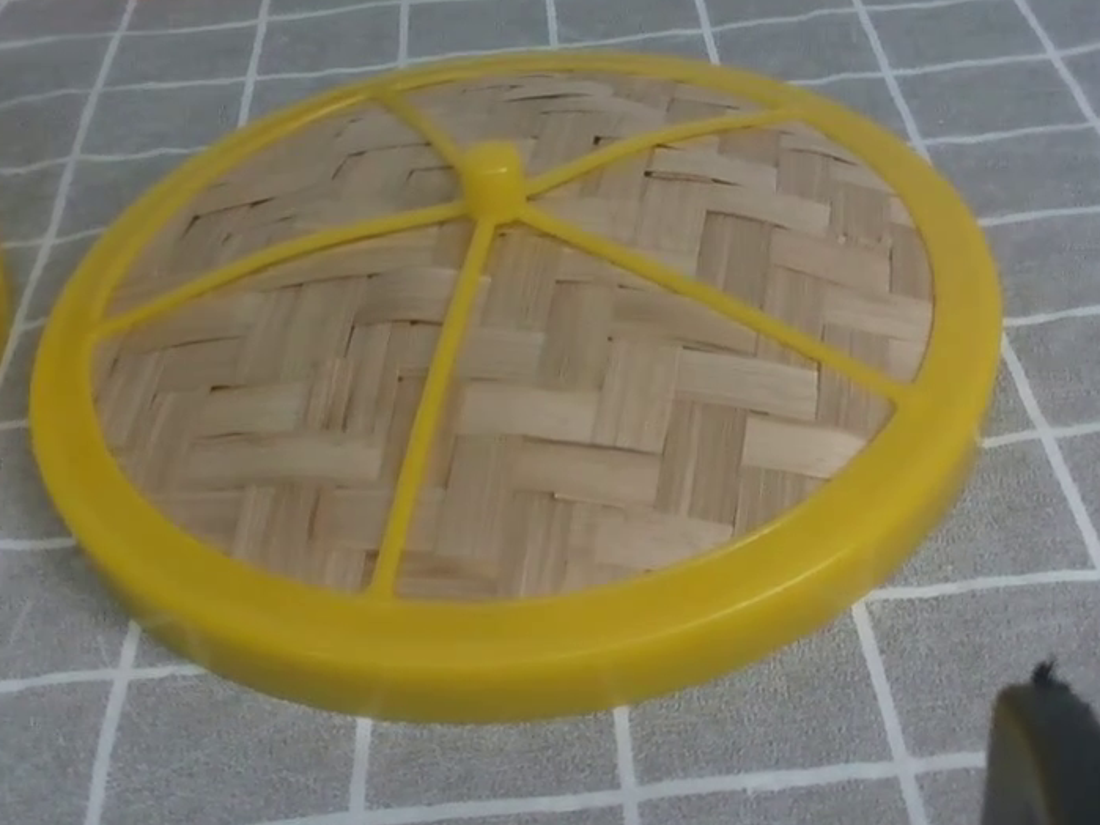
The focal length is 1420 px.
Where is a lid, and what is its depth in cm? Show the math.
Location: (501, 375)
Endpoints: (32, 437), (999, 336)
Apparent span = √((999 - 32)² + (437 - 336)²) = 972 px
Actual span ≈ 21.2 cm
Depth = focal length × actual span / apparent span = 1420 × 21.2 / 972 = 31.0 cm
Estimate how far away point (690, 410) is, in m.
0.289
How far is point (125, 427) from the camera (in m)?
0.310
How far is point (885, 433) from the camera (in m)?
0.285
